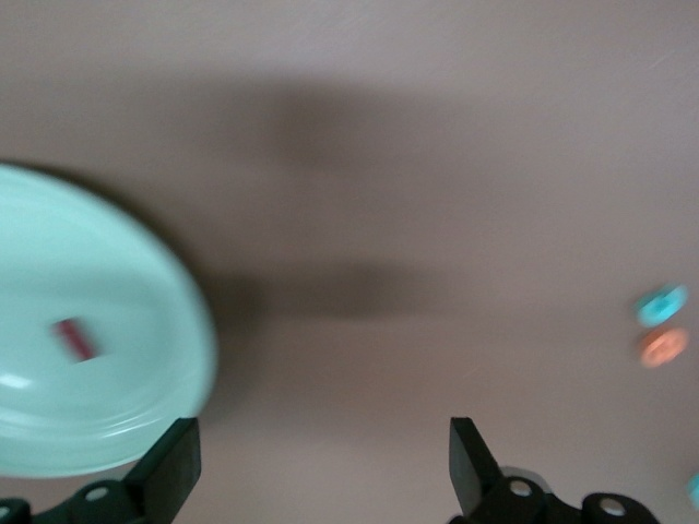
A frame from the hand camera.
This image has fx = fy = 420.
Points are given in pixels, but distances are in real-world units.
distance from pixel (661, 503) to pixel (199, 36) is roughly 51.7cm
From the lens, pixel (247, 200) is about 22.8cm away.
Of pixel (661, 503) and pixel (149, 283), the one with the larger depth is pixel (661, 503).
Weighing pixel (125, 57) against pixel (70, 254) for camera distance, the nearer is pixel (125, 57).
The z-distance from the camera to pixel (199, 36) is 19.3cm.
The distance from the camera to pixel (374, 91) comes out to 21.1cm.
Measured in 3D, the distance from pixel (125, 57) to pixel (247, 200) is 8.5cm.
